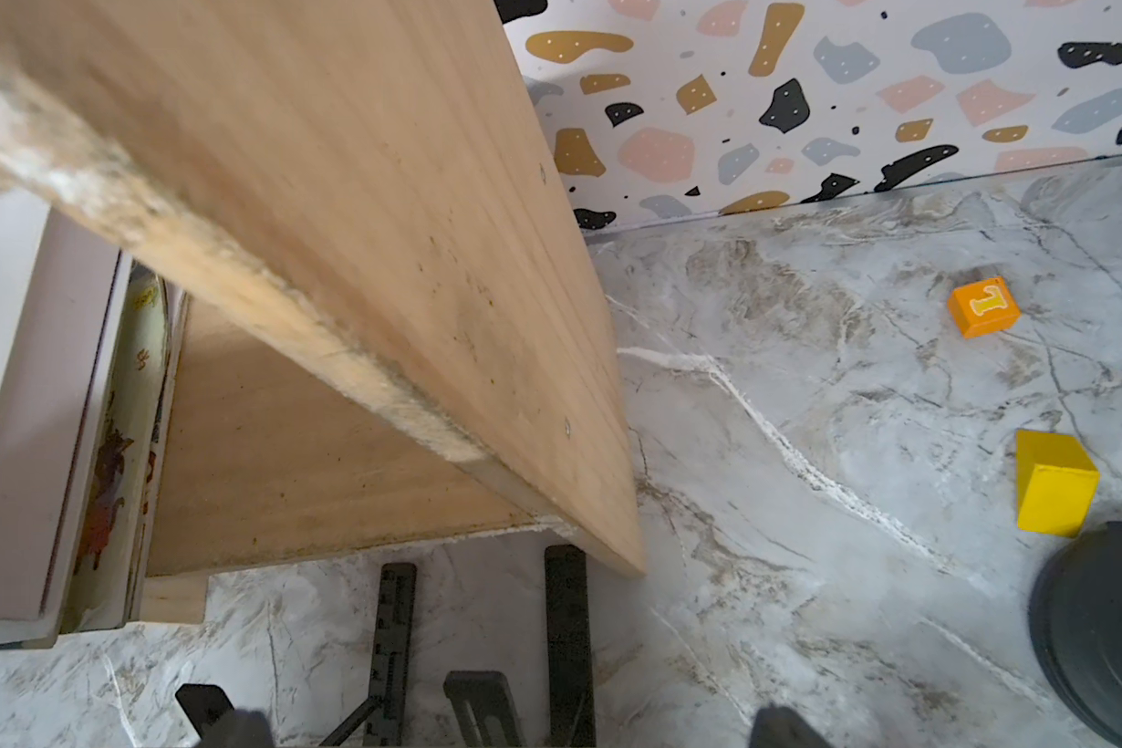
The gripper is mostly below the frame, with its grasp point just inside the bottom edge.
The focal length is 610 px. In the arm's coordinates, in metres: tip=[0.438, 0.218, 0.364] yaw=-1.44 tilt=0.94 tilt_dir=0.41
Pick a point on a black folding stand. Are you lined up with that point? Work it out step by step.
Black folding stand: pixel (565, 643)
Where the gripper would land if it went straight down: (710, 701)
Gap right in the picture ≈ -0.090 m
Gap up in the picture ≈ 0.033 m
Picture right, in the arm's axes = (cos(yaw), sin(yaw)) = (cos(-1.44), sin(-1.44)) = (0.130, -0.991)
Picture up, in the arm's axes = (-sin(yaw), cos(yaw)) = (0.991, 0.130)
Move = gap right * picture right + gap up * picture up = -0.090 * (0.130, -0.991) + 0.033 * (0.991, 0.130) = (0.021, 0.093) m
Target = tip + move = (0.438, 0.218) + (0.021, 0.093) = (0.459, 0.311) m
Distance to move = sqrt(0.021^2 + 0.093^2) = 0.095 m
Lined up (within 0.02 m)? 0.095 >= 0.02, so no
